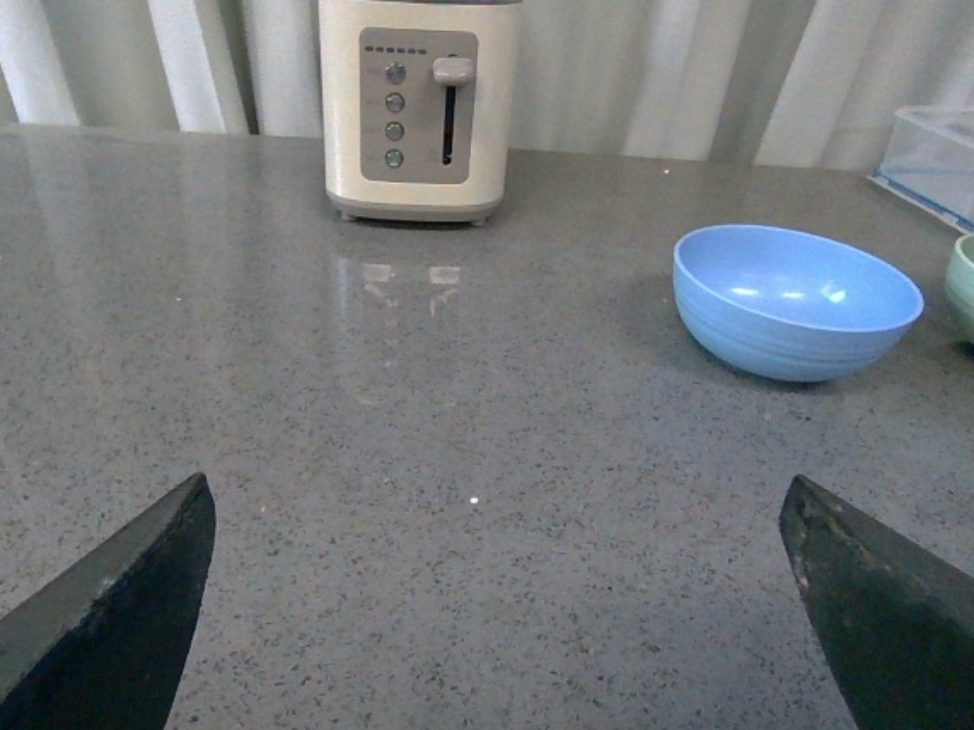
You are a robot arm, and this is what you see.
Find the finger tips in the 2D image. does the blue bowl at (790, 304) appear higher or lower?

Higher

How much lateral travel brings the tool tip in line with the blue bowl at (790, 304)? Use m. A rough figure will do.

Right 0.23 m

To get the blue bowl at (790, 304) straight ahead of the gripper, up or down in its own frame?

Down

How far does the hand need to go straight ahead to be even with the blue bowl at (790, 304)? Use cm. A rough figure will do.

33 cm

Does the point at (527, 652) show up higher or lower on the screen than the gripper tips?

Lower

